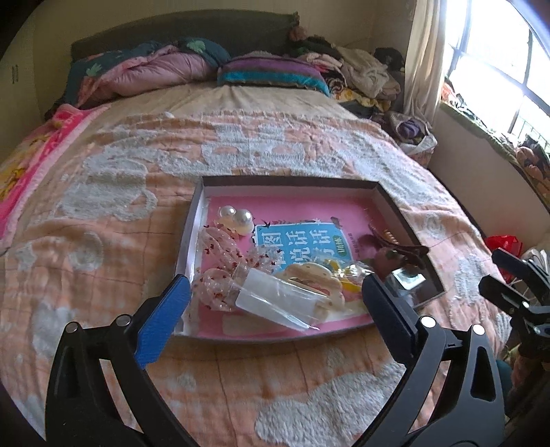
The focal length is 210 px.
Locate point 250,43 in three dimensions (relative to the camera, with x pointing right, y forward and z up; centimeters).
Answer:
(-20.5, 132.9, 148.1)

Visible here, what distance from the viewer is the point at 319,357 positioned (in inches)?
6.85

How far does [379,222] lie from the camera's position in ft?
1.040

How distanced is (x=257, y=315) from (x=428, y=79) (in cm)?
196.5

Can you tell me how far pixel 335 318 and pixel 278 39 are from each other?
2.038 metres

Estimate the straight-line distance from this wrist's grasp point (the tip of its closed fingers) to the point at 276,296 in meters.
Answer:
0.063

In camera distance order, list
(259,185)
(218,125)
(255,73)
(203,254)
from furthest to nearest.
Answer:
(255,73) > (218,125) > (259,185) > (203,254)

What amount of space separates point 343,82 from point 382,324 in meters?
1.693

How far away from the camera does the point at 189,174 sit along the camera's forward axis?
344 millimetres

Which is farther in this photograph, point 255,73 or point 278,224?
point 255,73

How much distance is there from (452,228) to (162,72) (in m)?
1.337

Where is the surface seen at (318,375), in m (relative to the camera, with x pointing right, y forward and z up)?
(0.043, 0.161, -0.152)

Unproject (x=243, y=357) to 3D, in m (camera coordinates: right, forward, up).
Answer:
(-0.029, 0.167, -0.130)

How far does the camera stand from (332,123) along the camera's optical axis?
0.614 metres

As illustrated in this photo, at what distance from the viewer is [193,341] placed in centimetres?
16.9

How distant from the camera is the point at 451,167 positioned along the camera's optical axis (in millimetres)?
1234

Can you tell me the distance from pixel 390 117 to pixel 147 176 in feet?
5.276

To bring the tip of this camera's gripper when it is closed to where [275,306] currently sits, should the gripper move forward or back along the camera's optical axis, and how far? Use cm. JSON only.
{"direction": "forward", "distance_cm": 4.8}

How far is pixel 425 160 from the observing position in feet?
3.886

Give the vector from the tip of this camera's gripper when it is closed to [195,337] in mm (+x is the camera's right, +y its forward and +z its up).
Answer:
(-63, 12, -60)

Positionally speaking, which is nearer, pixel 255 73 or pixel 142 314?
pixel 142 314

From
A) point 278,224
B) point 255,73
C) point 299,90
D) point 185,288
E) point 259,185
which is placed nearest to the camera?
point 185,288

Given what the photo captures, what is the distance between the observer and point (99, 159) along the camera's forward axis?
359 millimetres

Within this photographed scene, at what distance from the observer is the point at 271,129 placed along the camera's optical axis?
0.530 meters

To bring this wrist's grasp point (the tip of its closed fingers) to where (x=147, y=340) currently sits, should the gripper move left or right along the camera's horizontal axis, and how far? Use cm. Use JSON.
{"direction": "left", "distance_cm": 4.8}

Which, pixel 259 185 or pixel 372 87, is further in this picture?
pixel 372 87

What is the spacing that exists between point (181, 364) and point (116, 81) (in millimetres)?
1228
